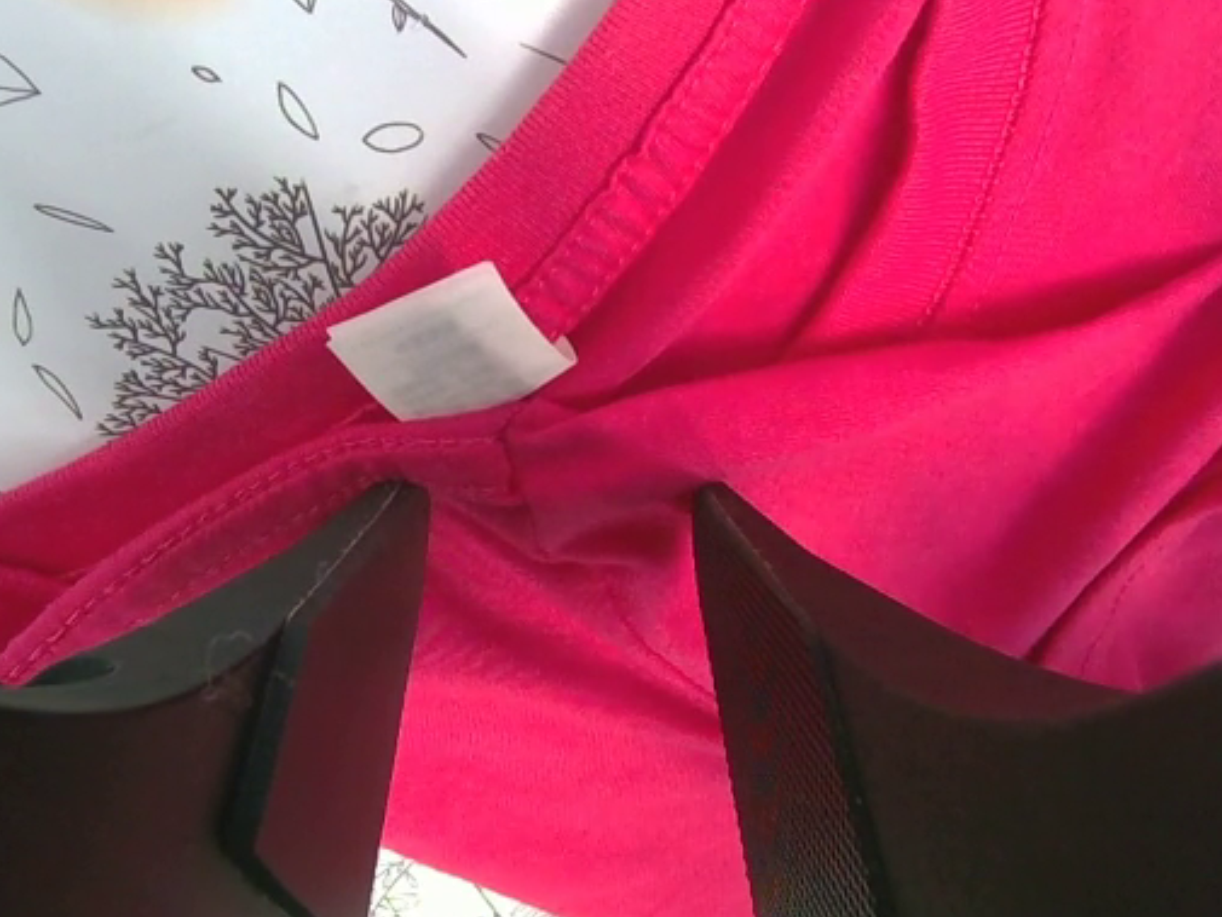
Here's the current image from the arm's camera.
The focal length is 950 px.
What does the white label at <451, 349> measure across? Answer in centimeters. 2.5
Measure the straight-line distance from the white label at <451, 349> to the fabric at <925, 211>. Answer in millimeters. 69
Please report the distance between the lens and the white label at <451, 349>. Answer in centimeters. 13.1
